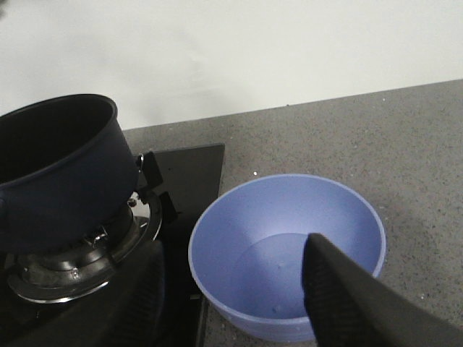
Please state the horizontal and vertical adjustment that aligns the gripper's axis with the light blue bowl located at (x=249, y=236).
right: 0.018 meters; down: 0.118 meters
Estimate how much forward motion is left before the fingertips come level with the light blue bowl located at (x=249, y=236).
approx. 0.206 meters
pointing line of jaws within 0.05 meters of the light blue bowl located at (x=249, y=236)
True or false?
false
